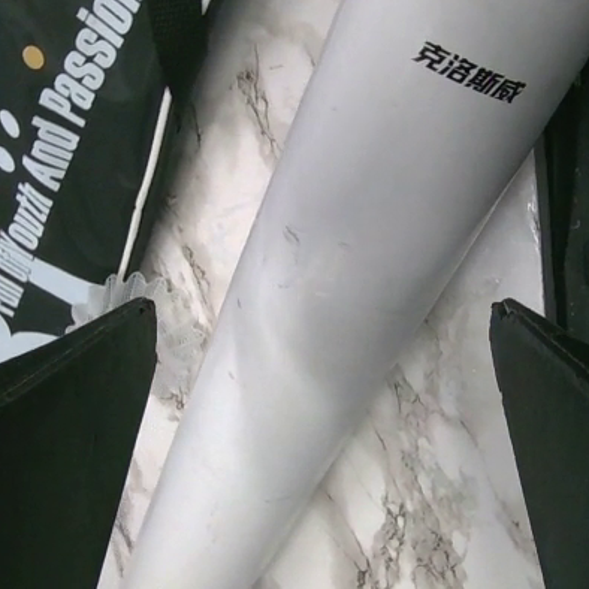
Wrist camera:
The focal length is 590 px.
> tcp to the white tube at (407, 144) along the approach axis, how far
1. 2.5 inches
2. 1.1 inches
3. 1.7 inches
2
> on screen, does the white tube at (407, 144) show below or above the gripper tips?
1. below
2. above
2
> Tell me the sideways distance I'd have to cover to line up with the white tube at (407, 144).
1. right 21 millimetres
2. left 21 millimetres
1
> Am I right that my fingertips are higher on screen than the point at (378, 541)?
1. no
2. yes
2
